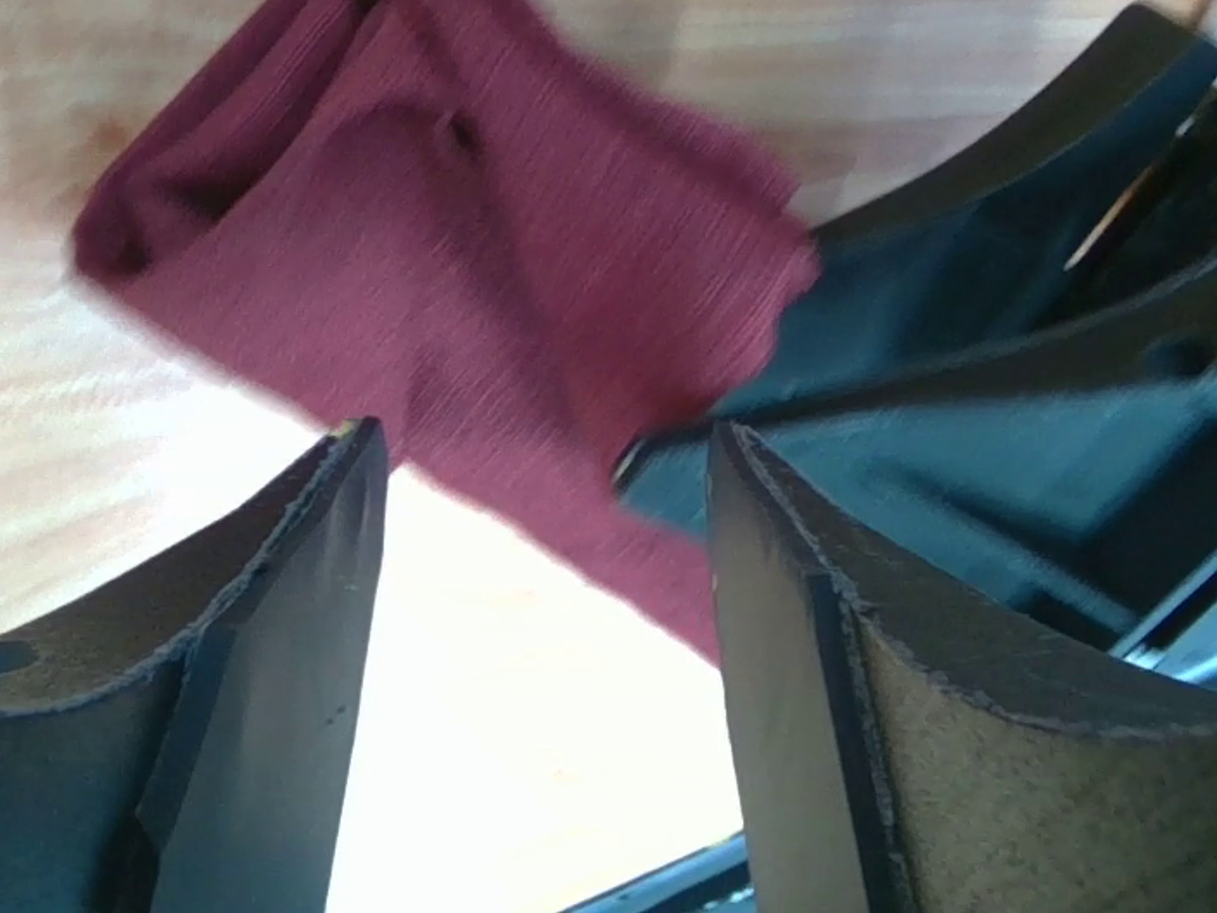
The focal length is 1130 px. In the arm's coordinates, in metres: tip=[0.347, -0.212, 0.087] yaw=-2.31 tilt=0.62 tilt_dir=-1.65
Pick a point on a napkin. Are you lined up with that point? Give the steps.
Napkin: at (445, 229)
Going straight down, the gripper lands at: (411, 300)
Error right in the image ≈ 0.008 m
Error up in the image ≈ 0.010 m
Image right, in the arm's axes = (cos(yaw), sin(yaw)) = (cos(-2.31), sin(-2.31)) = (-0.674, -0.739)
Image up, in the arm's axes = (-sin(yaw), cos(yaw)) = (0.739, -0.674)
Move = error right * image right + error up * image up = 0.008 * (-0.674, -0.739) + 0.010 * (0.739, -0.674) = (0.002, -0.013) m
New position = tip + move = (0.347, -0.212) + (0.002, -0.013) = (0.349, -0.225) m
Length of the move = sqrt(0.002^2 + (-0.013)^2) = 0.013 m
Lined up (within 0.02 m)? 0.013 < 0.02, so yes
